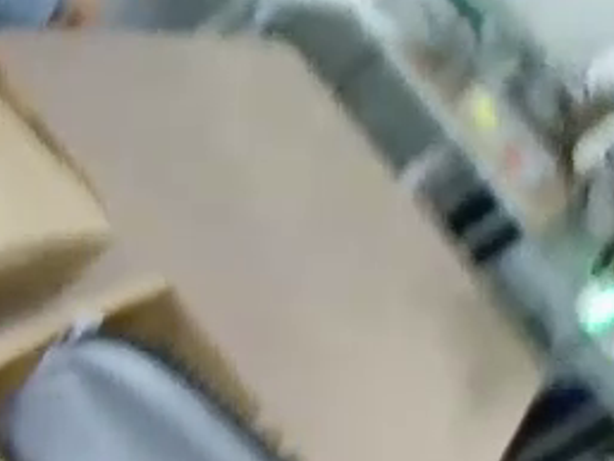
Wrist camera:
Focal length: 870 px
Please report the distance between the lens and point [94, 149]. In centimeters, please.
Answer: Somewhere near 69.8 centimeters.
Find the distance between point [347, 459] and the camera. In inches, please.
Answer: Roughly 26.6 inches.
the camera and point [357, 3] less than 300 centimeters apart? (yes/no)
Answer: Yes
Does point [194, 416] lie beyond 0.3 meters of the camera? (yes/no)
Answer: Yes
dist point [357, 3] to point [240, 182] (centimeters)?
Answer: approx 111.4 centimeters
